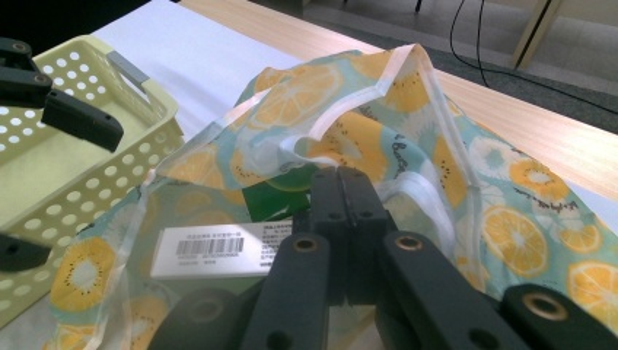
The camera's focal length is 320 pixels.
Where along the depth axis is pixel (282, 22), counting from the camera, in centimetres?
51.3 cm

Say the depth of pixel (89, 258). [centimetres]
20.5 cm

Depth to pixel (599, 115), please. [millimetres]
1136 mm

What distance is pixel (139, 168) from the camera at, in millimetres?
256 mm

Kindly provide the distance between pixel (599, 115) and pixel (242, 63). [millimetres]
1344 mm

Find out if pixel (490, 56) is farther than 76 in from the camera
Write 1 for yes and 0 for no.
0

